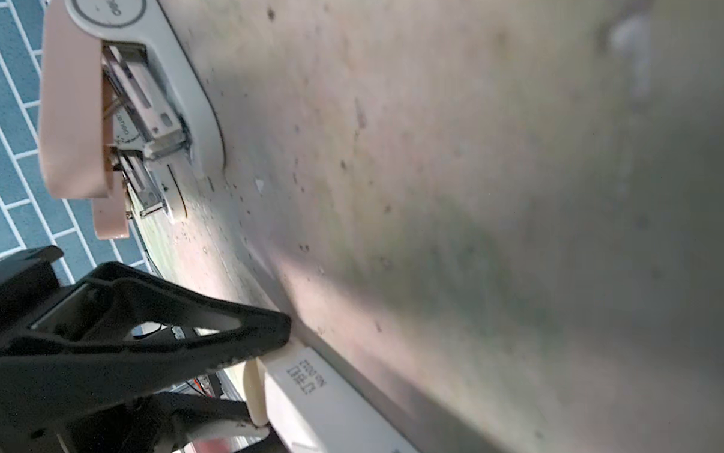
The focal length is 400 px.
**Question:** Which object, the spot at pixel (x=355, y=253) or the spot at pixel (x=323, y=325), has more distance to the camera?
**Answer:** the spot at pixel (x=323, y=325)

**Question:** From where the camera stands, is the spot at pixel (x=432, y=308) or the spot at pixel (x=133, y=88) closer?
**Answer:** the spot at pixel (x=432, y=308)

**Question:** Find the distance between the spot at pixel (x=152, y=121) and the camera. Give it in cm.
**Answer:** 12.0 centimeters

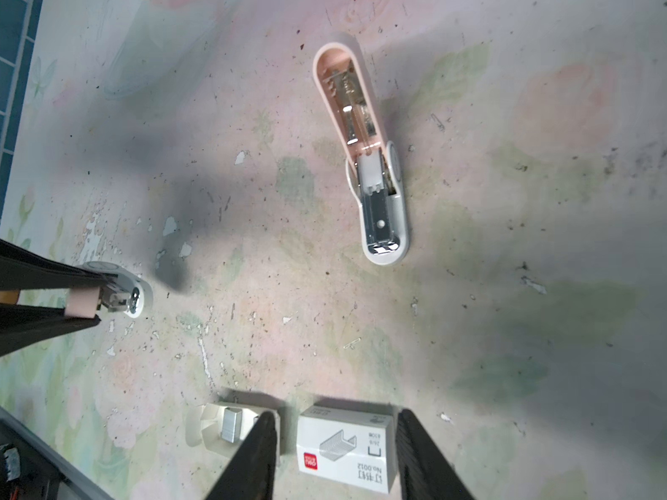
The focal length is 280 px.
**Question:** Which object, the spot at pixel (x=483, y=172) or the spot at pixel (x=137, y=106), has more distance to the camera?
**Answer:** the spot at pixel (x=137, y=106)

**Question:** From where the camera stands, is the spot at pixel (x=478, y=292) or the spot at pixel (x=190, y=415) closer?
**Answer:** the spot at pixel (x=478, y=292)

**Question:** Find the distance between the spot at pixel (x=165, y=321) and the camera. Give it in cm.
**Answer:** 26.1 centimeters

